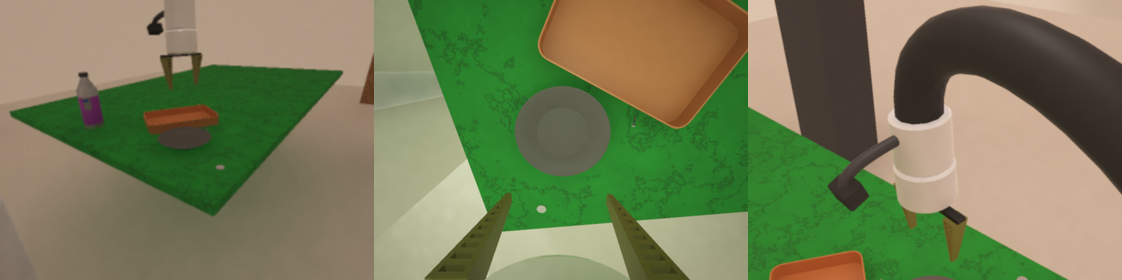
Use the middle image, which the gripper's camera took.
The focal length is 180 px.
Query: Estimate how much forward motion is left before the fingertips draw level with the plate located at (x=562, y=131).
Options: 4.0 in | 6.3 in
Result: 6.3 in
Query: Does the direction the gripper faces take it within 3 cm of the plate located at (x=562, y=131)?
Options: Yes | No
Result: Yes
